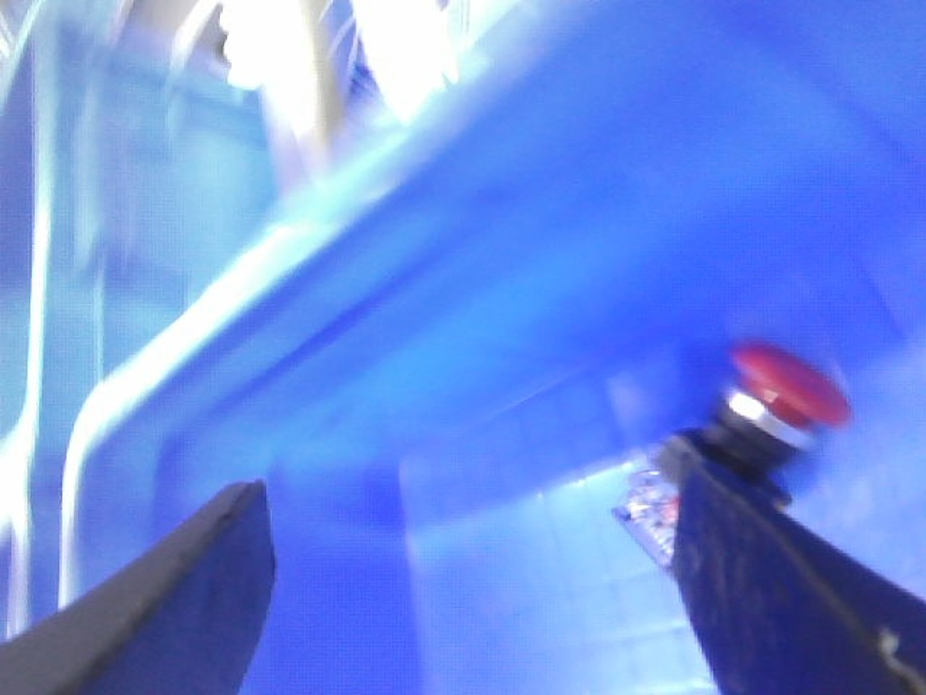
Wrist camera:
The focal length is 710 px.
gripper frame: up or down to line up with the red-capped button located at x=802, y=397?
down
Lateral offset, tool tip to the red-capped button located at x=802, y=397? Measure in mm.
101 millimetres to the right
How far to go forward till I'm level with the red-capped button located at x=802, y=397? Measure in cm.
approximately 10.1 centimetres
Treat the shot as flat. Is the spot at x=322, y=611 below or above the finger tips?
below
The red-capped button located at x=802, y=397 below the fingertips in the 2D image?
no
